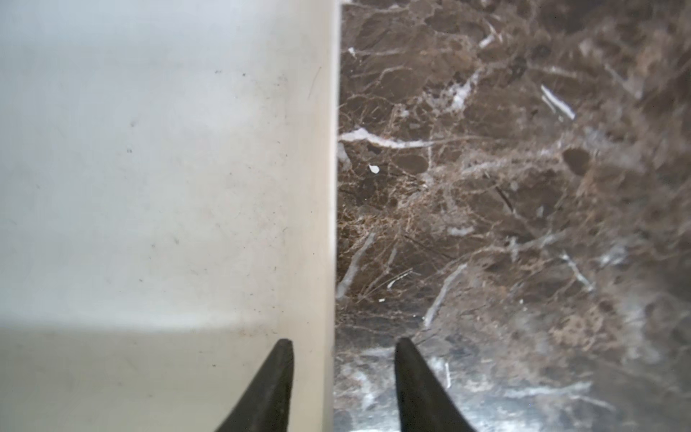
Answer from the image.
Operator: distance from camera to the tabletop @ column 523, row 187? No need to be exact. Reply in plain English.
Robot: The tabletop @ column 523, row 187 is at a depth of 6 in.
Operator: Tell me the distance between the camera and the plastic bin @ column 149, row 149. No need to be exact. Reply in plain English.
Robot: The image puts the plastic bin @ column 149, row 149 at a depth of 6 in.
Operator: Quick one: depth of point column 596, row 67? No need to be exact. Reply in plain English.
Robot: Point column 596, row 67 sits 6 in from the camera.
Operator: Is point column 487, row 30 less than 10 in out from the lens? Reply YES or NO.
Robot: YES
